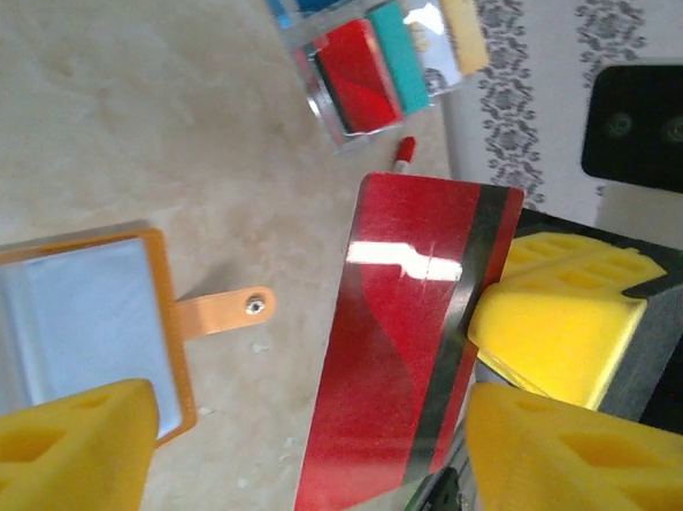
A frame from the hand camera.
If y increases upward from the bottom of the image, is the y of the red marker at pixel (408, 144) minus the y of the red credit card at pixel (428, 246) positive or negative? Positive.
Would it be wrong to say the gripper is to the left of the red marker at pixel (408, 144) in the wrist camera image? No.
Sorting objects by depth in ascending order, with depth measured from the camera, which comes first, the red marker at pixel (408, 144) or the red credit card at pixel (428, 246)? The red credit card.
